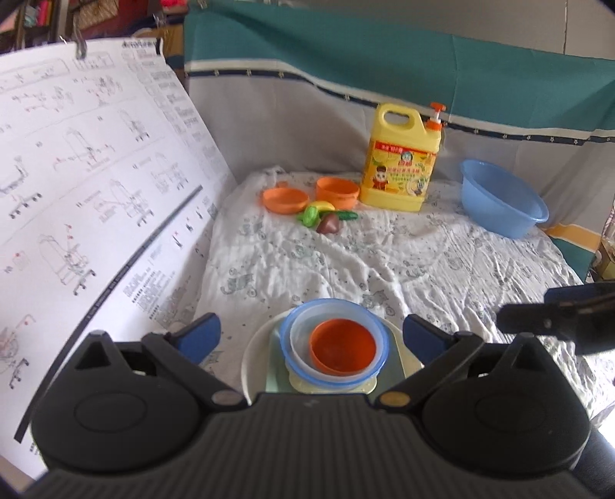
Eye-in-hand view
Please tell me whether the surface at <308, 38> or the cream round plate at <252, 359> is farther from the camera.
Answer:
That's the surface at <308, 38>.
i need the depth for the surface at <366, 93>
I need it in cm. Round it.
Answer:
It's roughly 66 cm from the lens.
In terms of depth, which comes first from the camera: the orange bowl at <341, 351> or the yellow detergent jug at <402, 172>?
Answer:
Pretty sure it's the orange bowl.
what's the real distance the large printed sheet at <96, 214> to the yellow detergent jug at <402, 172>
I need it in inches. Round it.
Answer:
About 22 in, straight-line.
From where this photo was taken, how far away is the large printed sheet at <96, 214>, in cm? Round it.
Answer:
I'd say 30 cm.
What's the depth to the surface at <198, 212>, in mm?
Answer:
The depth is 513 mm.
